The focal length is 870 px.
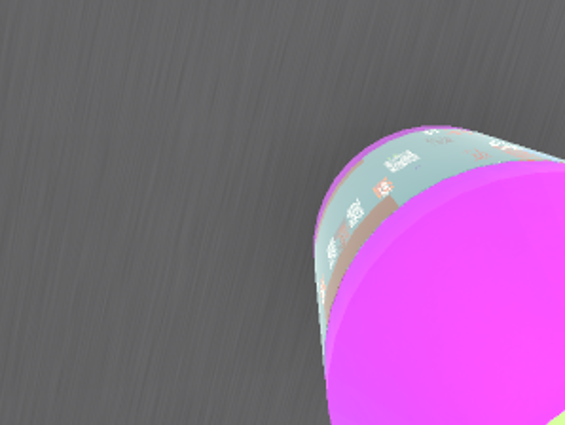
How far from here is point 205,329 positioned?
0.829 feet

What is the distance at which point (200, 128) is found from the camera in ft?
0.801

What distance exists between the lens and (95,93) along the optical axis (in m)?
0.243

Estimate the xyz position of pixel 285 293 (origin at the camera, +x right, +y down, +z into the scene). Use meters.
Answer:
(0.001, 0.023, 0.251)

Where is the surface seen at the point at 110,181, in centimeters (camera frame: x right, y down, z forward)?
(-4.8, -0.9, 24.7)

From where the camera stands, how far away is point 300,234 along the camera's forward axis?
24.8cm

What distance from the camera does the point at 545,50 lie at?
0.239 meters

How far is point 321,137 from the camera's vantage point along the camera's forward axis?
24.4 cm

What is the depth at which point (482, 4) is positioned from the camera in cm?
23.8

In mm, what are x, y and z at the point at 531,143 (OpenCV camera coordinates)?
(69, -19, 243)

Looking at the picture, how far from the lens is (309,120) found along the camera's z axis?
0.243 metres

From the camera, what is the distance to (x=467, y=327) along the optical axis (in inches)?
4.41
